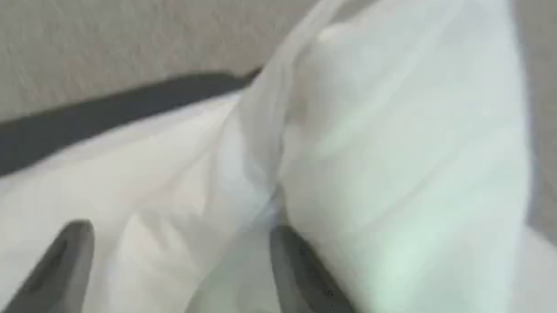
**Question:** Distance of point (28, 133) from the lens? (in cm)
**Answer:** 14.9 cm

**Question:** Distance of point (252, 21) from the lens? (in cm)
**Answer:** 18.7 cm

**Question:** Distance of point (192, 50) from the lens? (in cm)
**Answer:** 17.6 cm

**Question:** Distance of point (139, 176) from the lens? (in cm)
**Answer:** 13.4 cm

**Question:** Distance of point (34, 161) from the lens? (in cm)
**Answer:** 14.5 cm

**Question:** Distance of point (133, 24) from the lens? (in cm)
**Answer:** 17.5 cm

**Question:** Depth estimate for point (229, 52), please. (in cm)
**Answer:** 17.9 cm

